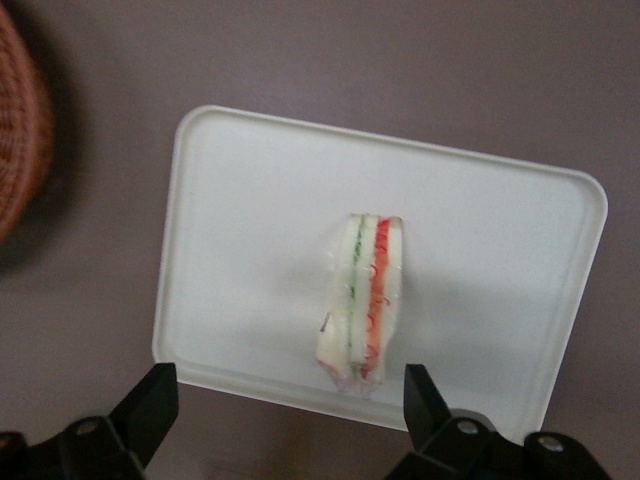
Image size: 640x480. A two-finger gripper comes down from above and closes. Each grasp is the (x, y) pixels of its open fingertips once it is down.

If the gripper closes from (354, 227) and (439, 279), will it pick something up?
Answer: No

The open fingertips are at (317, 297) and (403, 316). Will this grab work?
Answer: Yes

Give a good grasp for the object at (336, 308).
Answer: [[315, 300], [405, 318]]

